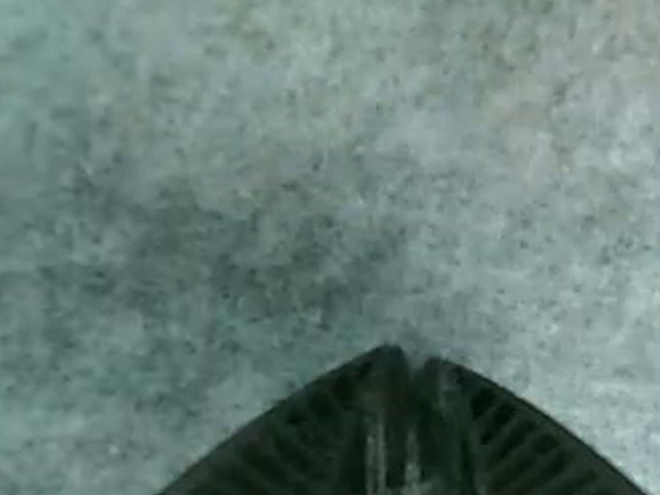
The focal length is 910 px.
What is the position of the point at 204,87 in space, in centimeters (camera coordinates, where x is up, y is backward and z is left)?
(2.6, -14.9, 2.0)

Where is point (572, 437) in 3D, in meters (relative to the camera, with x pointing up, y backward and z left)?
(-0.022, -0.106, -0.028)

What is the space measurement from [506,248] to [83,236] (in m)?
0.07

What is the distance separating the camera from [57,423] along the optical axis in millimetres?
154

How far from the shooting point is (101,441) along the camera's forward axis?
0.504 ft

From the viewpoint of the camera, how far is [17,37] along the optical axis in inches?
5.94

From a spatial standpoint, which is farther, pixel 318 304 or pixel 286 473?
pixel 318 304

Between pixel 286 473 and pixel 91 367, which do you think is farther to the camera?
pixel 91 367

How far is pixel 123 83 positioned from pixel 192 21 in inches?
0.58

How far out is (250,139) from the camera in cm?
14.8

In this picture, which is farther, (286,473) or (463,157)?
(463,157)

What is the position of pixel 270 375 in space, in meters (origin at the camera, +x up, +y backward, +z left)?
(-0.020, -0.151, 0.009)

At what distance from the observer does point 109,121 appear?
5.93 inches

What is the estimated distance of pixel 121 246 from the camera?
0.15 metres

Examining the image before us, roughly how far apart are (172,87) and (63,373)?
4.9 cm

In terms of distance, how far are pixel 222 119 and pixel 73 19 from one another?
0.03 metres

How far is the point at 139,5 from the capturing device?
0.15m

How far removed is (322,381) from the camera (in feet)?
0.39

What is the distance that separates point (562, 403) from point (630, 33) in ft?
0.20

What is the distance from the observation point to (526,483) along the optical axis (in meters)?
0.10
